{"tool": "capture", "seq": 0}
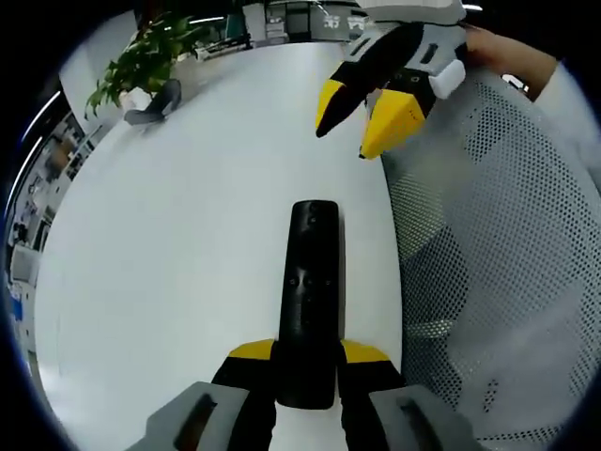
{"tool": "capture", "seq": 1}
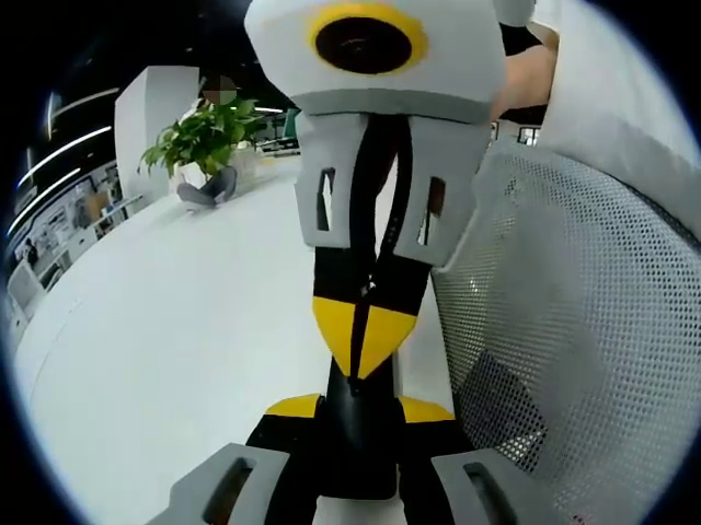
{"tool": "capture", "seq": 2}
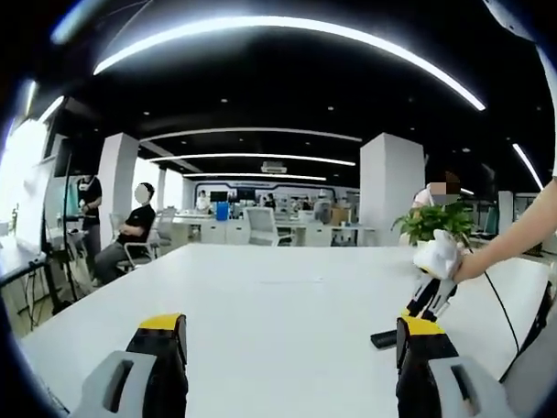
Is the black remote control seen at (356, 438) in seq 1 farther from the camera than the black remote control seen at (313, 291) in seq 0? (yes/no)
No.
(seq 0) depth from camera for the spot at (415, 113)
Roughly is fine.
About 8 centimetres.
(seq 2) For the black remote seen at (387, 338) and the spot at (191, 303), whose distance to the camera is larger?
The spot at (191, 303).
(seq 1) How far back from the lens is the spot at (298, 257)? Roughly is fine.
About 25 centimetres.
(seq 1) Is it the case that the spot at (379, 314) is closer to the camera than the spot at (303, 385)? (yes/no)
Yes.
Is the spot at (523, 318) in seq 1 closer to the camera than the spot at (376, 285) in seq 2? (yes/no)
Yes.
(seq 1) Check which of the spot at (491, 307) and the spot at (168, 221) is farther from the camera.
The spot at (168, 221).
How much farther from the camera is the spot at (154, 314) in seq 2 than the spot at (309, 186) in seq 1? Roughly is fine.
22 centimetres.
